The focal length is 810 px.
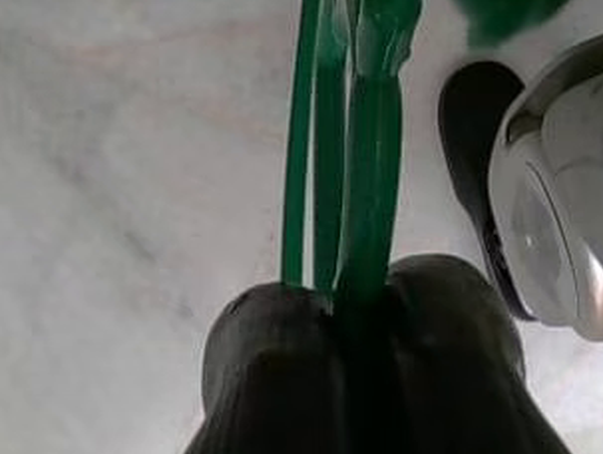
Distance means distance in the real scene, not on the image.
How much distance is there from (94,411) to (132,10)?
1.097ft

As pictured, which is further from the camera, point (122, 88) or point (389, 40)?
point (122, 88)

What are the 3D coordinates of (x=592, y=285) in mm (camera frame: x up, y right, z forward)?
(-22, 106, 296)

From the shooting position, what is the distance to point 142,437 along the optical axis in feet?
2.26

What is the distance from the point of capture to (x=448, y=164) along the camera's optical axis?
60.5cm

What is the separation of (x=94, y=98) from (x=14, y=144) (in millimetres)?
79

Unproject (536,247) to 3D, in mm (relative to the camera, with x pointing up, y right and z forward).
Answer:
(-11, 114, 392)

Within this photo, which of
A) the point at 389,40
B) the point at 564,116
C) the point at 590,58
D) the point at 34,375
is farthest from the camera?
the point at 34,375

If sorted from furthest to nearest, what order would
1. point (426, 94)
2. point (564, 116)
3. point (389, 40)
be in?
point (426, 94), point (564, 116), point (389, 40)

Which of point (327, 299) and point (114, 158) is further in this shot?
point (114, 158)

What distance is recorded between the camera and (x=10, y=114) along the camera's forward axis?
65.0cm

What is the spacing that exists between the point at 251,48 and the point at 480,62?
168 millimetres

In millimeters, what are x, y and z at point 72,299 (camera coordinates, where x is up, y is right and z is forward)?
(-62, -191, 674)

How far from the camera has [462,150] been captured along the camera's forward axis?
588 mm

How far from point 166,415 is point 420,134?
31.5 cm

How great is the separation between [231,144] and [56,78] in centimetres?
14.8

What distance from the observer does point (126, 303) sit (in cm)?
66.8

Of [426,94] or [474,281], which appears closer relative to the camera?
[474,281]

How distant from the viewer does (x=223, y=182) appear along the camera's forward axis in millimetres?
635

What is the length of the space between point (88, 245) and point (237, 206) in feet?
0.43

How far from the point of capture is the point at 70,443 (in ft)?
2.30

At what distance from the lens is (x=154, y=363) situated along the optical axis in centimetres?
67.5

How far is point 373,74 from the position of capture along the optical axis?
0.07 meters
